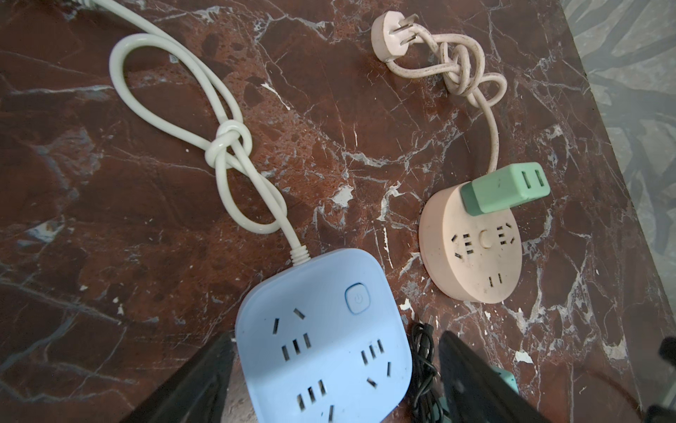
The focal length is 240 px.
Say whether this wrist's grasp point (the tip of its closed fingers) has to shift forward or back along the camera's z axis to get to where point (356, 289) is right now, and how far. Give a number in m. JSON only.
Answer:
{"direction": "forward", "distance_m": 0.057}

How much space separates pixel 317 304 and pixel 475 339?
0.174 metres

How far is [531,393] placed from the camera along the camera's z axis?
23.7 cm

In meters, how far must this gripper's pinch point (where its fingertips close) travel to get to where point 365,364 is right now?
0.065

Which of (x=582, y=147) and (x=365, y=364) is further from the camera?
(x=582, y=147)

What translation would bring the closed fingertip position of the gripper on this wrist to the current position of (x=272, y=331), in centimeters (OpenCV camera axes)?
(-3.4, 1.0, 3.4)

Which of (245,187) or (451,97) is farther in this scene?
(451,97)

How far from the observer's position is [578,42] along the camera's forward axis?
1.585ft

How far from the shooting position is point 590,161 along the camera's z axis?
1.273ft

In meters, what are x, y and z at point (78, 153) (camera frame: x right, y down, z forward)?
(-0.146, -0.030, 0.134)

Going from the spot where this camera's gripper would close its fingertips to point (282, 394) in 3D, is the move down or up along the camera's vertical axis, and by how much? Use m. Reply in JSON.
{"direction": "down", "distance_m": 0.039}

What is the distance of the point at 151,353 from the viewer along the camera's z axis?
0.130 m

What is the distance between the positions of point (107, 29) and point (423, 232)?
0.858 feet

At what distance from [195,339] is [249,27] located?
21.4cm

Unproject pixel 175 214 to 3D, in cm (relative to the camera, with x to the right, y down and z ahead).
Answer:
(-9.9, 0.2, 14.7)

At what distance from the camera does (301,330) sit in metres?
0.134

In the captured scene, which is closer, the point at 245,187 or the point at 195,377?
the point at 195,377

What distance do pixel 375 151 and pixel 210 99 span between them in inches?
5.26

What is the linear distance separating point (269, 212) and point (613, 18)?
0.712 meters

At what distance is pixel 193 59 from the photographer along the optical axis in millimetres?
156

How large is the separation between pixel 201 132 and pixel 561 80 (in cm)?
55.0

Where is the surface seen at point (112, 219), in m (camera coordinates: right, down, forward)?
(-0.127, 0.005, 0.134)

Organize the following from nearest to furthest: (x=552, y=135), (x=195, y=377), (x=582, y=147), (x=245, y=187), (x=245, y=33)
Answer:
(x=195, y=377)
(x=245, y=187)
(x=245, y=33)
(x=552, y=135)
(x=582, y=147)

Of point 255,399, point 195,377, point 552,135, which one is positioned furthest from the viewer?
point 552,135

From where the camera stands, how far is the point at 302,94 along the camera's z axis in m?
0.198

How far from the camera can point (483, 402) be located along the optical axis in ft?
0.218

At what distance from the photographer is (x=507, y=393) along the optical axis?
0.209 ft
